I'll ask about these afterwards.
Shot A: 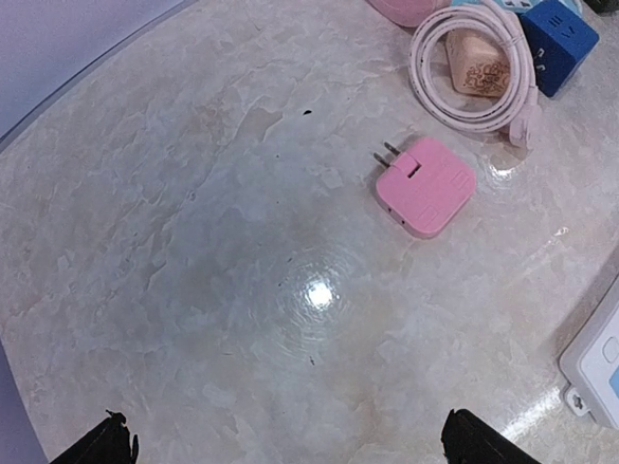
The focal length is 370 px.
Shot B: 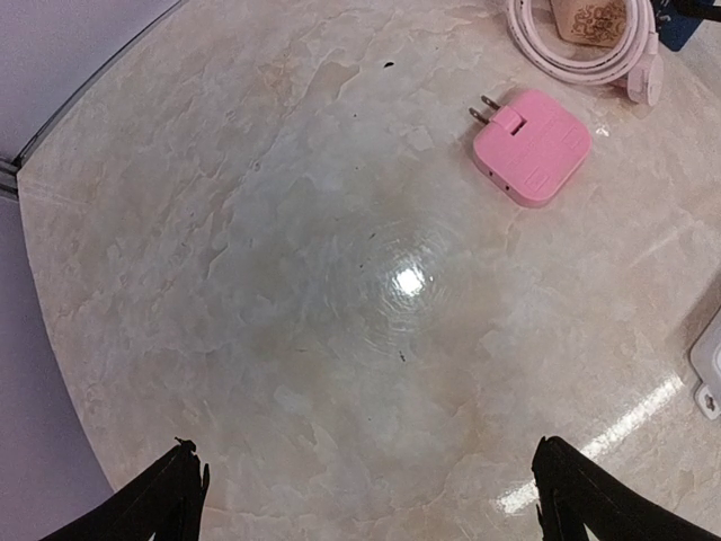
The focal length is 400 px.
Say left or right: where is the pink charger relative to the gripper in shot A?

right

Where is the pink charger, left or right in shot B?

right

